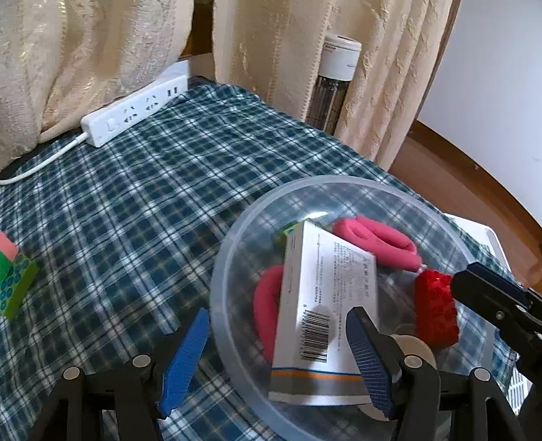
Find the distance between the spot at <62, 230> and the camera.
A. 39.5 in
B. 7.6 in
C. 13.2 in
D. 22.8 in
B. 7.6 in
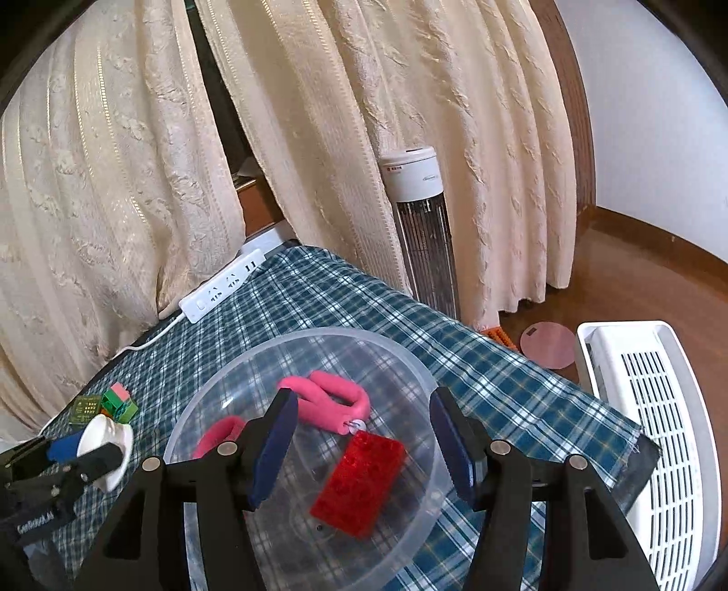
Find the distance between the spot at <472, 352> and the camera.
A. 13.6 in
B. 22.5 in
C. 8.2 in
C. 8.2 in
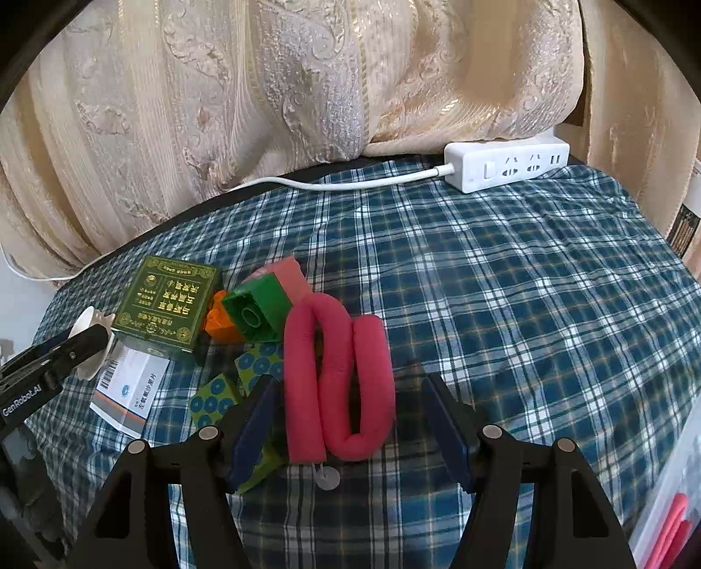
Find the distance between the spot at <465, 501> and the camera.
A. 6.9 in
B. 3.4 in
B. 3.4 in
